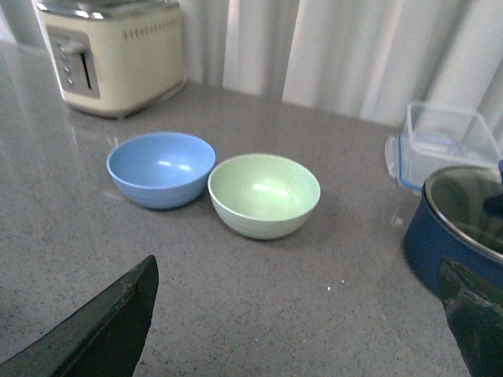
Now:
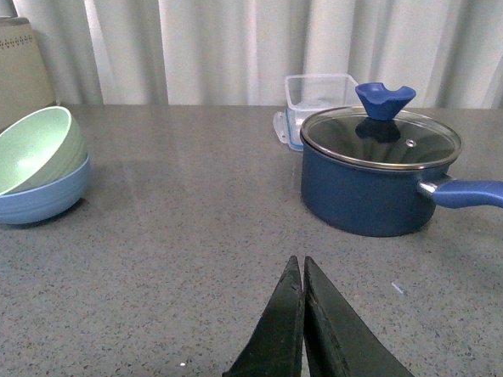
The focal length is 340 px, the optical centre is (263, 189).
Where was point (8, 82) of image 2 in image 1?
[152, 60]
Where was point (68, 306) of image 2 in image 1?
[184, 303]
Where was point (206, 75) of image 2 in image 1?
[326, 79]
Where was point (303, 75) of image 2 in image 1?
[428, 103]
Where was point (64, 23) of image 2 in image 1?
[206, 7]
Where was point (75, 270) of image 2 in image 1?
[190, 268]
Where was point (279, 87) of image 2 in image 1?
[397, 107]
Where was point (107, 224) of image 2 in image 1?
[219, 227]
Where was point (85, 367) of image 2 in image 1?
[195, 368]
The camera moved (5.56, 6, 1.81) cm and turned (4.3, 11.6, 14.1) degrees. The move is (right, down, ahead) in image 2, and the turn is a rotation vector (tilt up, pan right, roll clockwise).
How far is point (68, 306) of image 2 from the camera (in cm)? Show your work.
Match in image 1: (184, 303)
Lens distortion: small
Without the rotation = (184, 303) rotated by (-4.3, -11.6, -14.1) degrees = (141, 367)
Shift in x = 141 - 68 = 73 px
Pixels from centre = 141 - 263 = -122 px
Depth = (focal length × move right - pixels from centre × move ahead) / shift = (340 × 5.56 - (-122) × 1.81) / 73 = (1890.4 - (-220.82)) / 73 = 2111.22 / 73 = 28.9 cm
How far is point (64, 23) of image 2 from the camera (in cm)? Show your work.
Match in image 1: (206, 7)
Lens distortion: small
Without the rotation = (206, 7) rotated by (-4.3, -11.6, -14.1) degrees = (94, 56)
Shift in y = 56 - 23 = 33 px
Pixels from centre = 56 - 189 = -133 px
Depth = (focal length × move down - pixels from centre × move ahead) / shift = (340 × 6 - (-133) × 1.81) / 33 = (2040 - (-240.73)) / 33 = 2280.73 / 33 = 69.1 cm
